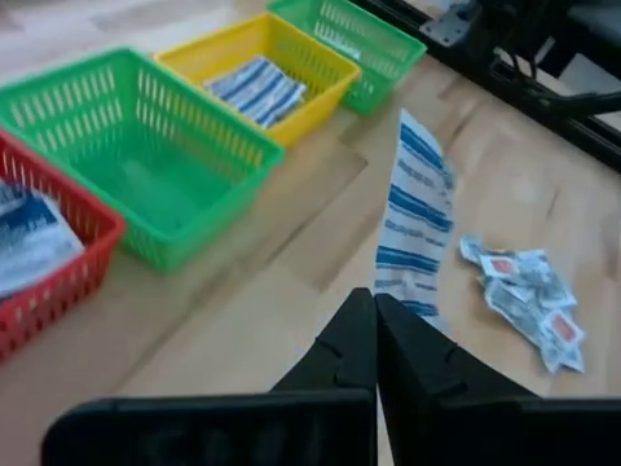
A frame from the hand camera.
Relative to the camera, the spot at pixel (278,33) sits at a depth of 41.4 cm.
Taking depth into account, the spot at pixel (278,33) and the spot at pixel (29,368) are 34.6 cm apart.
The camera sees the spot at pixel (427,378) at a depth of 6.3 cm.
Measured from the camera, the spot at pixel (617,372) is 32.3 cm away.
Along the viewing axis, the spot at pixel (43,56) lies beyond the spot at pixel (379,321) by 29.0 cm.
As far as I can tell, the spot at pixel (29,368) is 22.7 cm from the camera.
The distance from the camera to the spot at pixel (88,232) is 24.5 cm.
